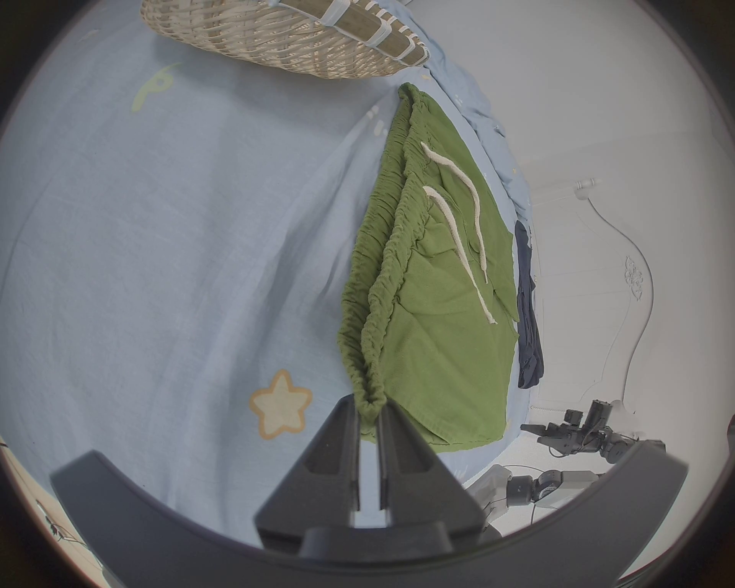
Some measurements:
Which object lies further away from the lens, point (202, 271) or point (364, 249)?

point (364, 249)

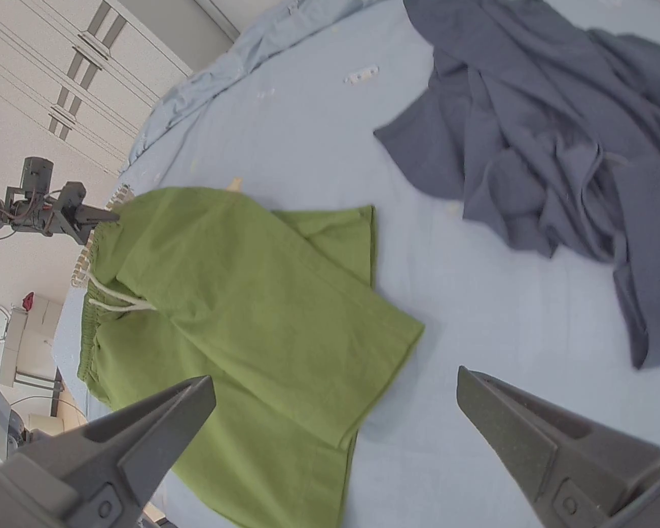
Which object lies further away from the lens, point (143, 100) or point (437, 281)?

point (143, 100)

